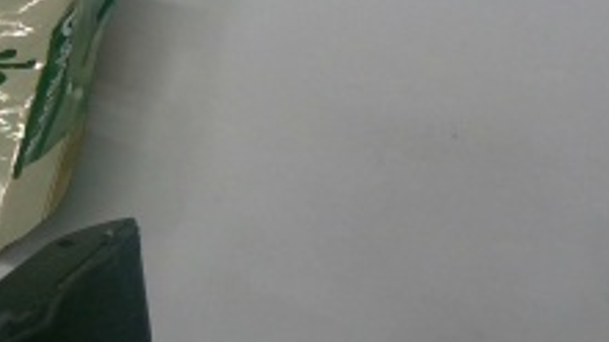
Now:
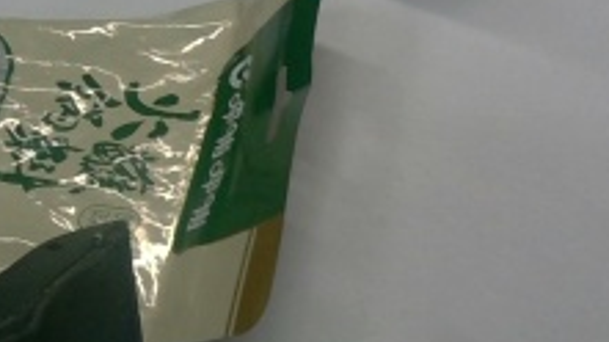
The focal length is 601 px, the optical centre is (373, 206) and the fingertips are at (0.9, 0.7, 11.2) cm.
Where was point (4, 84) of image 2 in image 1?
out of view
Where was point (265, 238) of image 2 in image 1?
[71, 141]
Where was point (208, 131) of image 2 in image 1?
[42, 74]
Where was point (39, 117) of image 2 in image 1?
out of view
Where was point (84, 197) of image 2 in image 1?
out of view
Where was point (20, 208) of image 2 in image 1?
out of view
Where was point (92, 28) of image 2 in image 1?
out of view
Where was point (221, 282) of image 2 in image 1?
[42, 182]
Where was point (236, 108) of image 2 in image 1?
[66, 51]
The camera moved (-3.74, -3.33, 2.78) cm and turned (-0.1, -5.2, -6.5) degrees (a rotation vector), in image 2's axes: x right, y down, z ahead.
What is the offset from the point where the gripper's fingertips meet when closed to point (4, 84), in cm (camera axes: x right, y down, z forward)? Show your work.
Same point in image 1: out of view, so can't triangulate
Estimated depth ≈ 19.3 cm
Right of the camera ≈ -12.0 cm
Down from the camera ≈ -4.0 cm
From the fingertips = (right, down, depth) − fingertips = (-12.0, -4.0, 19.3) − (0.9, 0.7, 11.2) = (-12.9, -4.7, 8.1) cm
Is that point where the fingertips would close? no
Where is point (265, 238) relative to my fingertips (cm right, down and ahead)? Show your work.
Same point in image 1: (71, 141)
Lens distortion: small
Corrected for the turn = (71, 141) rotated by (0.1, 5.2, 6.5) degrees = (145, 113)
Disparity in y = 113 − 238 = -125 px
Pixels from centre = 113 − 206 = -93 px
Depth = (focal length × move down − pixels from centre × move ahead) / disparity = (601 × (-3.33) − (-93) × 2.78) / (-125) = (-2001.33 − (-258.54)) / (-125) = -1742.79 / (-125) = 13.9 cm
Right of the camera = (x − centre x) × depth / focal length = (265 − 373) × 13.9 / 601 = -2.5 cm
Down from the camera = (y − centre y) × depth / focal length = (238 − 206) × 13.9 / 601 = 0.7 cm
From the fingertips = (right, down, depth) − fingertips = (-2.5, 0.7, 13.9) − (0.9, 0.7, 11.2) = (-3.4, 0.0, 2.7) cm
Is that point where the fingertips would close? no
